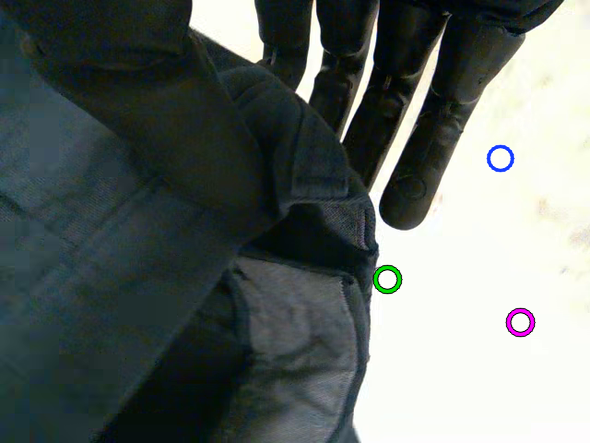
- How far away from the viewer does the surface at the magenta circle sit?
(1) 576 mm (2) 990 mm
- 1
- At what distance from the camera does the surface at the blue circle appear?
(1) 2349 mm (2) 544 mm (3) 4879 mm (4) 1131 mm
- 2
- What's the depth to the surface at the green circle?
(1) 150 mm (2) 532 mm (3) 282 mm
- 2
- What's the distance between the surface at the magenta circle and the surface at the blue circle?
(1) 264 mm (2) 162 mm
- 1
